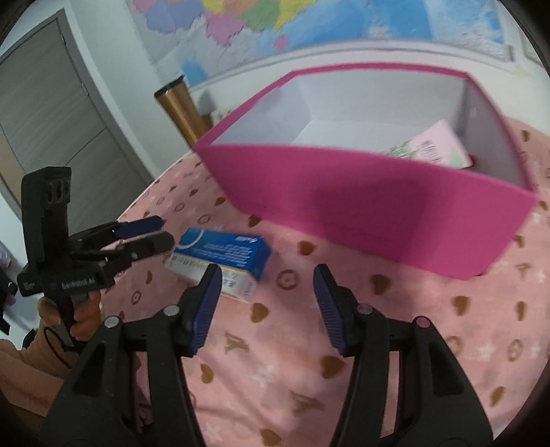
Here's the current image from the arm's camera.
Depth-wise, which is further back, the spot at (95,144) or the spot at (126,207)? spot at (126,207)
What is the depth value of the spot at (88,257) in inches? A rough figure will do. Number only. 5
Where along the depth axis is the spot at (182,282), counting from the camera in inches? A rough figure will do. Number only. 9
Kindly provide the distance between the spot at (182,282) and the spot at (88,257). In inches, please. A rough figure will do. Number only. 5
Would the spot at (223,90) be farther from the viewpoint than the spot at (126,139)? No.
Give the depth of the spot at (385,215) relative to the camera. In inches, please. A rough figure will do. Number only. 5
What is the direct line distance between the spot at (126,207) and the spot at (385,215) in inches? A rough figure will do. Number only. 60
